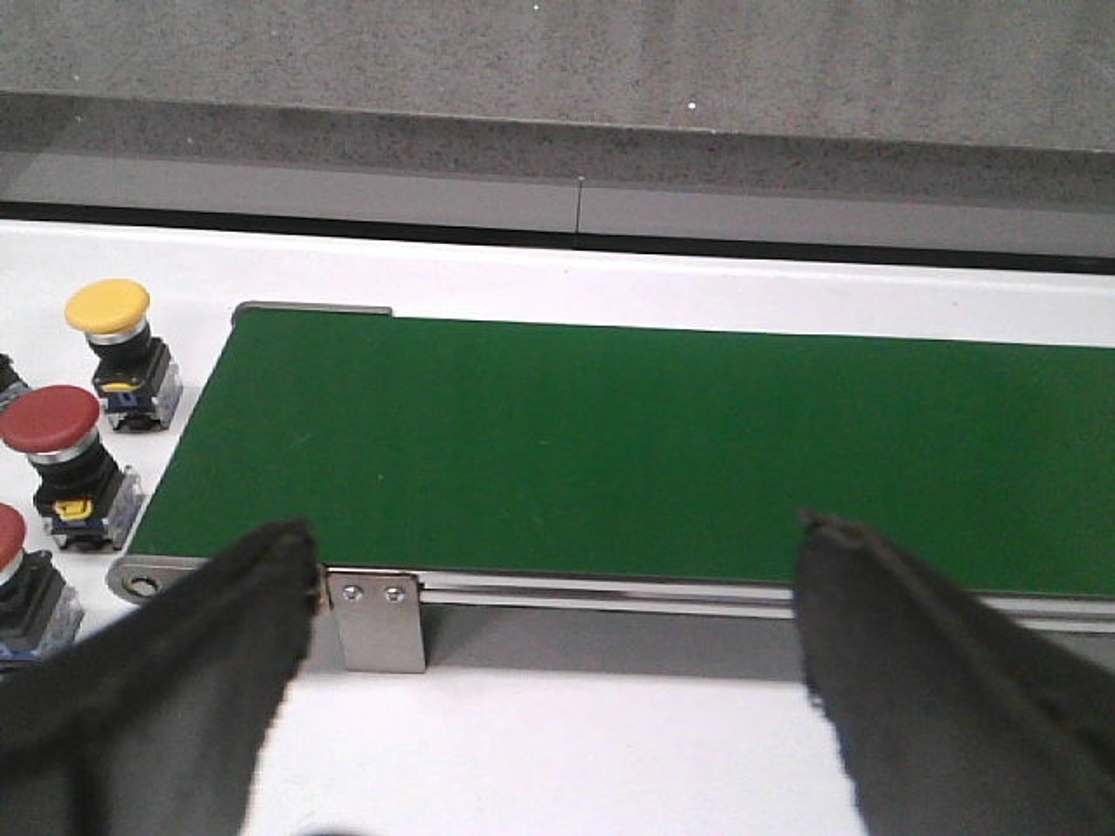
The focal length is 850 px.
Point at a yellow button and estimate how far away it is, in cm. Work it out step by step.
Position in the image: (110, 305)
Edges: (67, 306), (147, 306)
Apparent span = 147 - 67 = 80 px
Real span ≈ 3.7 cm
Depth = focal length · real span / apparent span = 850 · 3.7 / 80 = 39.3 cm
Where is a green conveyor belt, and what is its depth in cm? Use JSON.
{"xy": [431, 443], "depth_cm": 36.7}
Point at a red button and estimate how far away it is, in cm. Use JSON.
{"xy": [47, 418], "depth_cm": 36.1}
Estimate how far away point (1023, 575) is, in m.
0.330
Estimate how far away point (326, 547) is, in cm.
32.6
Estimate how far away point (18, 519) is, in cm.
32.5
